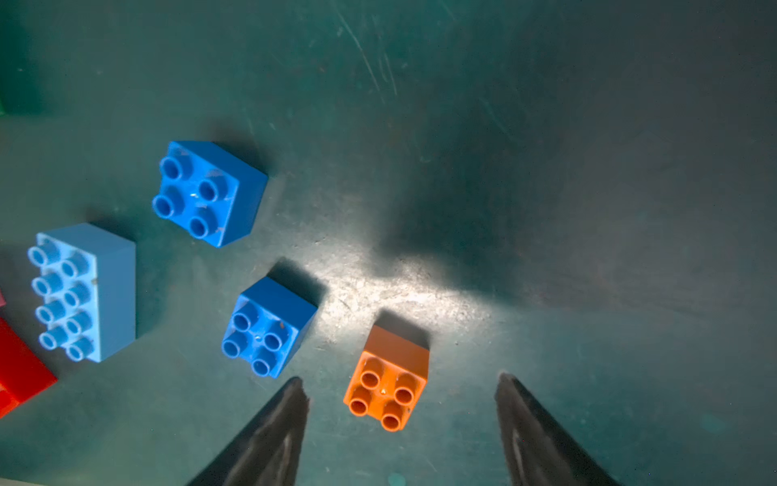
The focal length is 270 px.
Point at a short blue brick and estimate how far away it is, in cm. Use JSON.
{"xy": [209, 198], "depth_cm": 11.1}
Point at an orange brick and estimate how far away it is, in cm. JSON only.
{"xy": [389, 378], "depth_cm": 12.4}
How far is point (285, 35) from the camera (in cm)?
11.1
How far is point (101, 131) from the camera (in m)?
0.138
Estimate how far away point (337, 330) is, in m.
0.145
